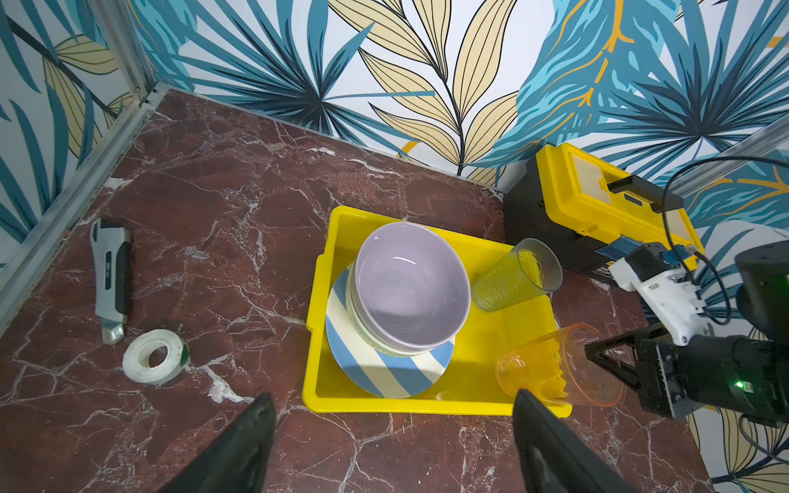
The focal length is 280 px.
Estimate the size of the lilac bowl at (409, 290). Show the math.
True size ≈ 15.6 cm
Edges: (398, 222), (420, 353)
Apparent size = √((420 − 398)² + (353 − 222)²) = 133 px
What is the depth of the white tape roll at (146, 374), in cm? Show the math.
True size ≈ 5.9 cm
Edges: (137, 337), (171, 378)
Apparent size = √((171 − 137)² + (378 − 337)²) = 53 px
Depth = focal length × true size ÷ apparent size = 280 × 5.9 ÷ 53 = 31.2 cm
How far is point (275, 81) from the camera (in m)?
0.521
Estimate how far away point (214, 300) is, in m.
0.382
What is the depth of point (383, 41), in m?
0.465
